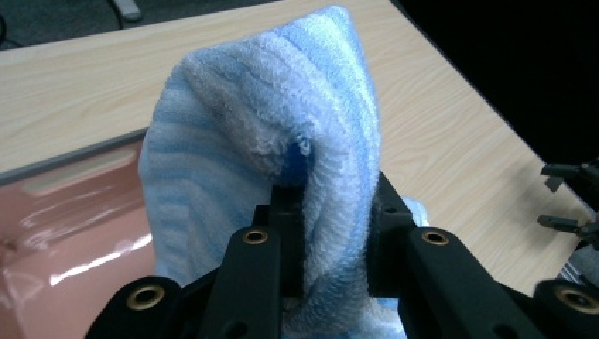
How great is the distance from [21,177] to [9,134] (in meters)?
0.13

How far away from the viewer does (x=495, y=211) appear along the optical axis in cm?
45.6

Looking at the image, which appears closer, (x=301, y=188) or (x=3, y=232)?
(x=301, y=188)

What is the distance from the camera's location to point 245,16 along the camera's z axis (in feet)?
1.62

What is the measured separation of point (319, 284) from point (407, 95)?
50.1 cm

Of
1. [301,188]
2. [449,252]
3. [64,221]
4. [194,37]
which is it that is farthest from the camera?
[194,37]

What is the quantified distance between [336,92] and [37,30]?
58.19 inches

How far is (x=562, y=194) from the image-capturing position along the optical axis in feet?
1.69

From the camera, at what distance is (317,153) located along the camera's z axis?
0.08m

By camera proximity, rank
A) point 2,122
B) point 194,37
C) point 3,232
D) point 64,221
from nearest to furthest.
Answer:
point 3,232 < point 64,221 < point 2,122 < point 194,37

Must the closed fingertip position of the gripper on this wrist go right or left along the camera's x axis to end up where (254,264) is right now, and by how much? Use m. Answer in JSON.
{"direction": "left", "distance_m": 0.019}

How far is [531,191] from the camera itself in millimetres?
497

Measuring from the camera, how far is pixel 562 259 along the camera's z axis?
450 mm

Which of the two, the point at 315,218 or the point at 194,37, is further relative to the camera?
the point at 194,37

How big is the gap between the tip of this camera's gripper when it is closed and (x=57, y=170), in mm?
247

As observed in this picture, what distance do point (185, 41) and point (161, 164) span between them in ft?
1.22

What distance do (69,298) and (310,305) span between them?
0.29 metres

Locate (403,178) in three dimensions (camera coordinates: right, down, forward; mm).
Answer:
(146, 12, 433)

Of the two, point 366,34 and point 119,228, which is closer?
point 119,228

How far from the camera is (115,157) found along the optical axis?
27.3 cm

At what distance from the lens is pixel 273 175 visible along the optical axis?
91 mm

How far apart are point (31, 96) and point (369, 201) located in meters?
0.42

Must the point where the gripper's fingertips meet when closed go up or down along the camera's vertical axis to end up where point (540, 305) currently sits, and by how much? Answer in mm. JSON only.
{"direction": "down", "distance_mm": 18}

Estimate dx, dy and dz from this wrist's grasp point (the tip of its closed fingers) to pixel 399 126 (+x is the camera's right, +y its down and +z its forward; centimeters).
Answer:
(14.6, -7.5, 36.6)

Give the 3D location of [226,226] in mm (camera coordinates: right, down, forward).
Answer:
(-29, 22, 121)

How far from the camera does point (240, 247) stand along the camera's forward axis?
0.226 ft

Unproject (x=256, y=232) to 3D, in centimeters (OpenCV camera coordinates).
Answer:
(-1.1, 1.5, 7.5)
